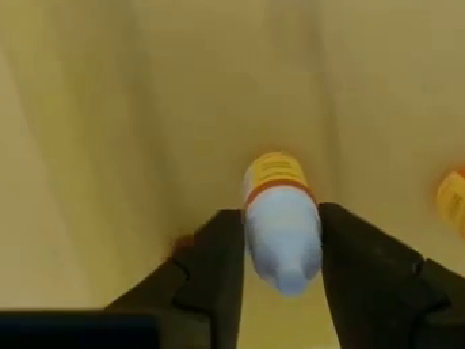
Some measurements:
fingertip distance (the tiny bottle at 281,217)	16 mm
